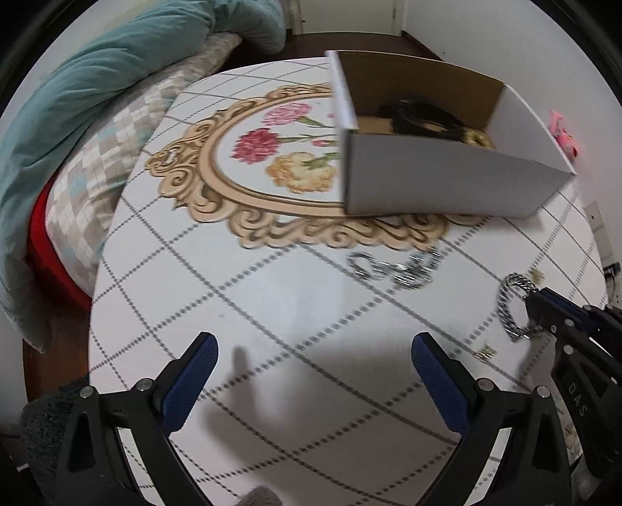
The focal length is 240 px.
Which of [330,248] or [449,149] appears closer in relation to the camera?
[449,149]

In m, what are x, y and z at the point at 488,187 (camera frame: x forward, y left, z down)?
(0.118, -0.114, -0.050)

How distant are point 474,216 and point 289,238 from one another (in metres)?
0.143

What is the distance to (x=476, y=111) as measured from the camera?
16.3 cm

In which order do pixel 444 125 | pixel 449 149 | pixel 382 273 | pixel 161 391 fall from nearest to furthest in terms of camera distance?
1. pixel 161 391
2. pixel 449 149
3. pixel 382 273
4. pixel 444 125

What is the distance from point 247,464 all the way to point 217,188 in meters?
0.204

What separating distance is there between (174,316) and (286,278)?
0.278 feet

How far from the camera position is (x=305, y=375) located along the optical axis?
127 mm

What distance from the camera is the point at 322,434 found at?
0.373ft

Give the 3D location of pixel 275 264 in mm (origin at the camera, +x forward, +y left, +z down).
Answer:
(151, 24, 0)

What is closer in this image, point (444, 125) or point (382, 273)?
point (382, 273)

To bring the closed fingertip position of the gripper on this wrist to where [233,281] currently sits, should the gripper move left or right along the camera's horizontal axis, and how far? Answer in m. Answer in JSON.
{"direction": "left", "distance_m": 0.051}

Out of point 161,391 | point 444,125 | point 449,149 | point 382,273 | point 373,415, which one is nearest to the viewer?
point 161,391

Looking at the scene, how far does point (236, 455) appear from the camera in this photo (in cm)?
11.0

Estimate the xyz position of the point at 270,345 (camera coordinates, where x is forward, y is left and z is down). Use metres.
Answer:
(0.134, 0.025, 0.048)

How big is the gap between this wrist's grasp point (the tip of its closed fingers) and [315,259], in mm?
43

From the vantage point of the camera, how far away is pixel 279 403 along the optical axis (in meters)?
0.122

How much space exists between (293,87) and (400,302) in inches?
10.19

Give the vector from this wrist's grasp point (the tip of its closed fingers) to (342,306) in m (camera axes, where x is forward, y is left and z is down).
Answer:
(0.009, -0.018, -0.010)

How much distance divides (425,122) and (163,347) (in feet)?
0.978

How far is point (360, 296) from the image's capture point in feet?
0.460

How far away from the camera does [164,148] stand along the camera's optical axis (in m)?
0.208

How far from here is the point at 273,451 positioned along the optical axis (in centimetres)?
11.1

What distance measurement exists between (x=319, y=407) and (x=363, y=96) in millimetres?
244

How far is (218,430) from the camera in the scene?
0.381ft

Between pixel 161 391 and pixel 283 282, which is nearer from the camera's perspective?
pixel 161 391

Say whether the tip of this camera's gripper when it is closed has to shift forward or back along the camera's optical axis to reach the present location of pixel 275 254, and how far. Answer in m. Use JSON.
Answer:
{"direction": "forward", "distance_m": 0.023}
